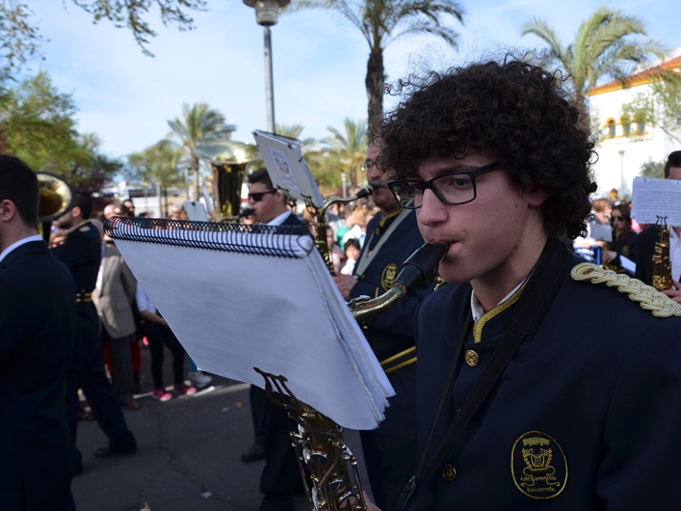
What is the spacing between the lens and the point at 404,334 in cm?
325

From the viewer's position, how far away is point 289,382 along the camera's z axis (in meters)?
1.25

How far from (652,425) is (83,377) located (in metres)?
5.27

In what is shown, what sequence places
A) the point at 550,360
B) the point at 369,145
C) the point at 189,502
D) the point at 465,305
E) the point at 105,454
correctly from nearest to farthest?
the point at 550,360
the point at 465,305
the point at 369,145
the point at 189,502
the point at 105,454

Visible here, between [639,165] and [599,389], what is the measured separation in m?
52.0

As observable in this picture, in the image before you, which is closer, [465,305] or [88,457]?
[465,305]

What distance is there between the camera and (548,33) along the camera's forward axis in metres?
21.3

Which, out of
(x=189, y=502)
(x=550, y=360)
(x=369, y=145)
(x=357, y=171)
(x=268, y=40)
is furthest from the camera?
(x=357, y=171)

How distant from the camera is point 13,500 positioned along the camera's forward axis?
276 centimetres

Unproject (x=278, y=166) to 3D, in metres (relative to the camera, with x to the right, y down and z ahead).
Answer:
(-0.40, -0.58, 3.96)

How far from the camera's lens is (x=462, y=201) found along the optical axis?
59.7 inches

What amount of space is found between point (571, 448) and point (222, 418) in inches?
222

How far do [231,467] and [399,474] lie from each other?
2.62m

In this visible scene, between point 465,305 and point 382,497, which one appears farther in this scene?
point 382,497

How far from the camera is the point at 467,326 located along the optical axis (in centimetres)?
176

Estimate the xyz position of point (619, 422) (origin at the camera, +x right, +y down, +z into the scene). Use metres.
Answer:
(0.61, 0.36, 1.31)

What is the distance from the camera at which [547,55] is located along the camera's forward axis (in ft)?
6.19

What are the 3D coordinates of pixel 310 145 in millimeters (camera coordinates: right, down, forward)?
(-2005, -7432, 40933)

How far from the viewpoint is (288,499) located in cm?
425

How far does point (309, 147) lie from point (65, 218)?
3593 cm

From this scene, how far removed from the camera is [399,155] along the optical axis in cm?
168

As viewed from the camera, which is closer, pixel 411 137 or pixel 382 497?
pixel 411 137

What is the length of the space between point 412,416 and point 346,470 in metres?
1.44
